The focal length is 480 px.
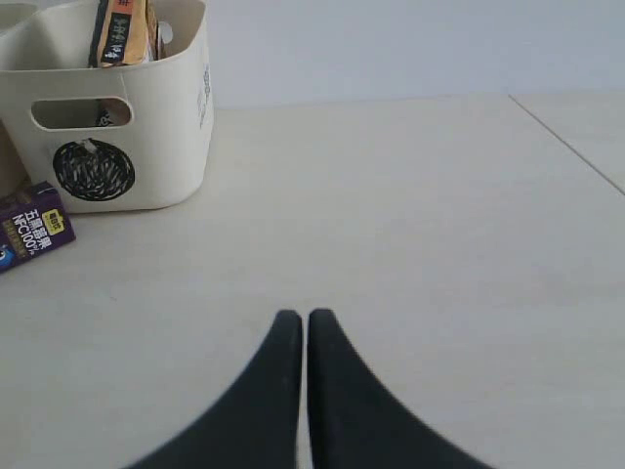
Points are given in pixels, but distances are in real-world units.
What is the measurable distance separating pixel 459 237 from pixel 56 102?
39.7 cm

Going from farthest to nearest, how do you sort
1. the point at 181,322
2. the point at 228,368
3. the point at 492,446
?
the point at 181,322
the point at 228,368
the point at 492,446

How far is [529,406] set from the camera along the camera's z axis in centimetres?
29.1

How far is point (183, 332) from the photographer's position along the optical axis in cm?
34.3

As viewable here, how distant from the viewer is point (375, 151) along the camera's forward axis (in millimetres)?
554

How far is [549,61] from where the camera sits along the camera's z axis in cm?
65.9

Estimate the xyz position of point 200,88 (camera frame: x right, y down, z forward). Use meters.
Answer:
(-0.109, -0.122, 0.476)

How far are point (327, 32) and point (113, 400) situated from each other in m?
0.486

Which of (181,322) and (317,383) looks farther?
(181,322)

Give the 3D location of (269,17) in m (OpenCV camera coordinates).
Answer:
(-0.052, -0.241, 0.597)

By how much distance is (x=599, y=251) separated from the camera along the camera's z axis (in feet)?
1.326

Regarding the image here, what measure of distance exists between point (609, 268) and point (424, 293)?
15.4cm

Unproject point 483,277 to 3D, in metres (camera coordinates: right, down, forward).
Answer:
(0.136, 0.051, 0.382)

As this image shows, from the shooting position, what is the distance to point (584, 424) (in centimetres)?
28.1

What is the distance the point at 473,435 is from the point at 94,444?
216 mm

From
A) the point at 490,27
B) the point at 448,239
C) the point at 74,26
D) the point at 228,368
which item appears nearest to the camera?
the point at 228,368

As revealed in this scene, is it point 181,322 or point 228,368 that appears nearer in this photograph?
point 228,368

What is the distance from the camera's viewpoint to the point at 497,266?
0.392 m

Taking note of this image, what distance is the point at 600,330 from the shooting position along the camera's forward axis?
1.106 feet

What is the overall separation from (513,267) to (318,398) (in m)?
0.347

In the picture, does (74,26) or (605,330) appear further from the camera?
(74,26)

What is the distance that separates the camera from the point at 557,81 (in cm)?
67.9

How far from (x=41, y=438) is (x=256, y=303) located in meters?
0.154
